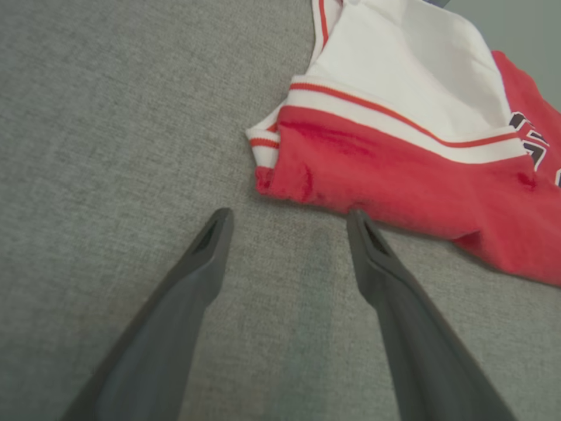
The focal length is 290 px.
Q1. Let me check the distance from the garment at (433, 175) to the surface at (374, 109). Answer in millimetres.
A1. 41 millimetres

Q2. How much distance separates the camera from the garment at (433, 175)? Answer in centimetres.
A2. 13.1 centimetres

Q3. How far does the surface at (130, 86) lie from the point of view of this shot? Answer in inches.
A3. 3.9 inches

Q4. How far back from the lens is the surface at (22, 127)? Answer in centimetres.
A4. 8.2 centimetres

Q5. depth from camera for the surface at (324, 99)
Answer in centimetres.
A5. 11.5 centimetres

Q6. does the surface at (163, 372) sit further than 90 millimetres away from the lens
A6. nope

